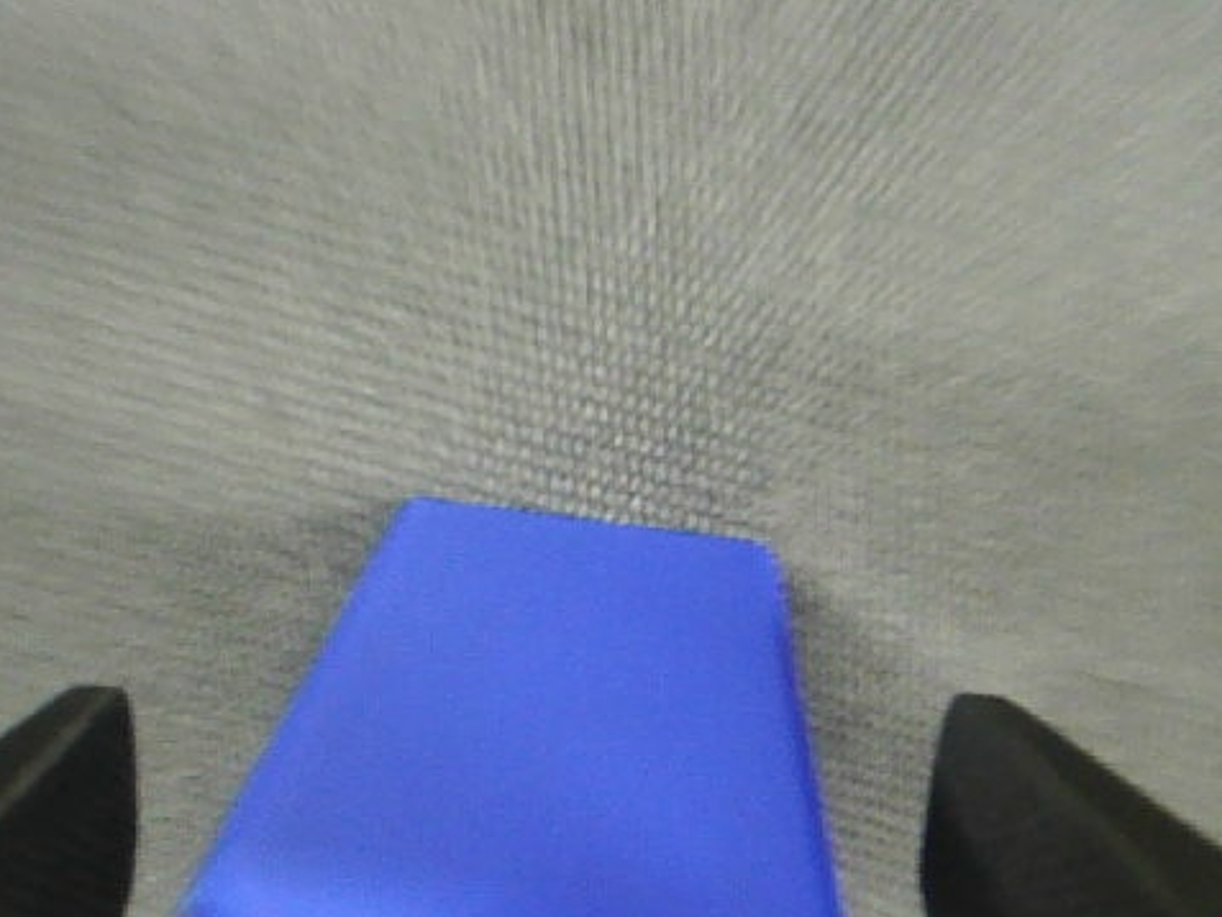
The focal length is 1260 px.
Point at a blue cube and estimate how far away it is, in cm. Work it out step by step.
Position in the image: (513, 882)
Edges: (231, 811), (821, 811)
Span in pixels = 821 - 231 = 590 px
Physical span ≈ 4.2 cm
Depth = focal length · physical span / span in pixels = 1260 · 4.2 / 590 = 9.0 cm
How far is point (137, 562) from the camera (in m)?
0.154
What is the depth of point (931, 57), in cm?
12.4
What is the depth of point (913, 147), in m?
0.127
